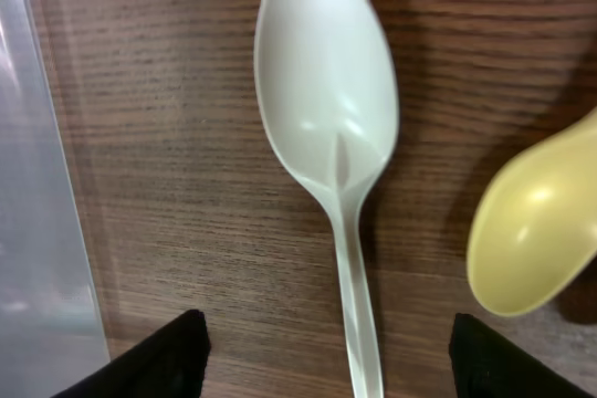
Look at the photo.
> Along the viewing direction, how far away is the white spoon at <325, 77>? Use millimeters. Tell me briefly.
I'd estimate 94 mm.
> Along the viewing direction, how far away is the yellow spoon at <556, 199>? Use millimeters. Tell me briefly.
I'd estimate 93 mm.
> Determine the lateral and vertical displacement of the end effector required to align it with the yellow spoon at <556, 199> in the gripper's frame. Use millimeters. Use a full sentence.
It's 60 mm to the right and 32 mm up in the gripper's frame.
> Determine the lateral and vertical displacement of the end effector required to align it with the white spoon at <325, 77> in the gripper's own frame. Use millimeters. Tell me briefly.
1 mm to the left and 61 mm up, roughly.
